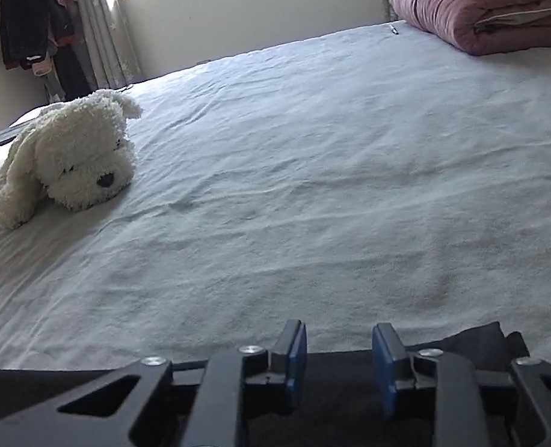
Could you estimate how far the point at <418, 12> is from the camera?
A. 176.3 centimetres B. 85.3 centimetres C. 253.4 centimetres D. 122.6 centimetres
B.
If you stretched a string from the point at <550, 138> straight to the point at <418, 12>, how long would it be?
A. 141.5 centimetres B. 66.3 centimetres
B.
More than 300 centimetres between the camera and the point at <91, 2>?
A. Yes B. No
B.
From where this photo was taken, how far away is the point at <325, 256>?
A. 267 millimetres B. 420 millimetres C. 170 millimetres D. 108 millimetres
A.
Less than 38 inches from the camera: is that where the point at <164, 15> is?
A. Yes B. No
B.
